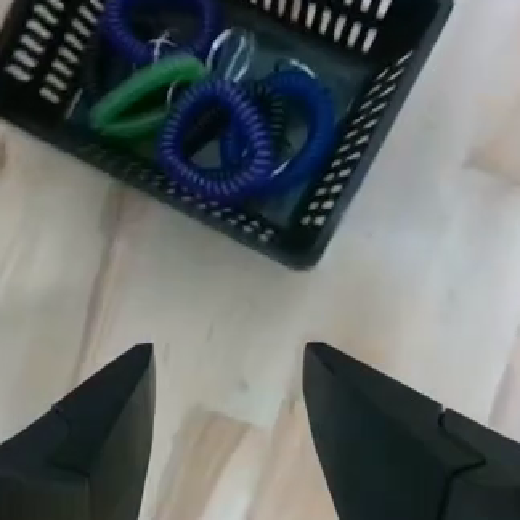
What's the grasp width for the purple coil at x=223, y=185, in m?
0.047 metres

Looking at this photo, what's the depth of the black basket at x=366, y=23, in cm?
21.0 centimetres

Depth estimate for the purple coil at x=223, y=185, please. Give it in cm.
21.7 centimetres

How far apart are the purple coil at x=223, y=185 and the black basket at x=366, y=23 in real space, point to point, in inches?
3.4 inches

